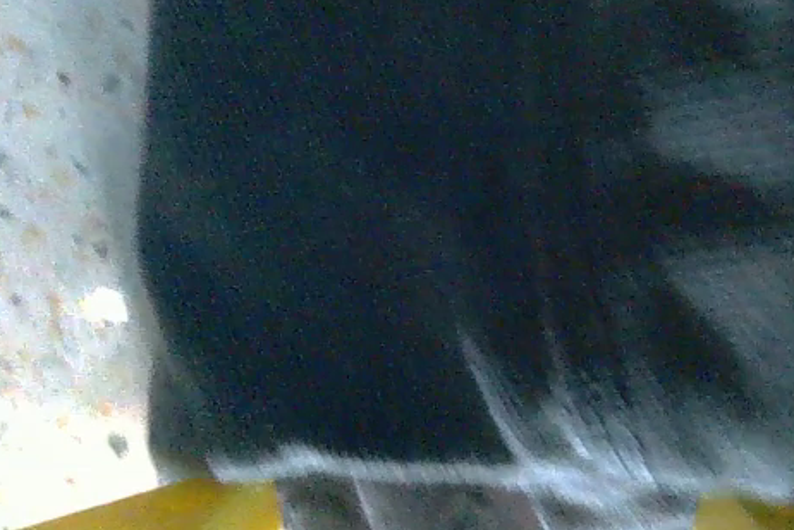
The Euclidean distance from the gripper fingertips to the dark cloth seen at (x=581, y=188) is 4.7 centimetres.
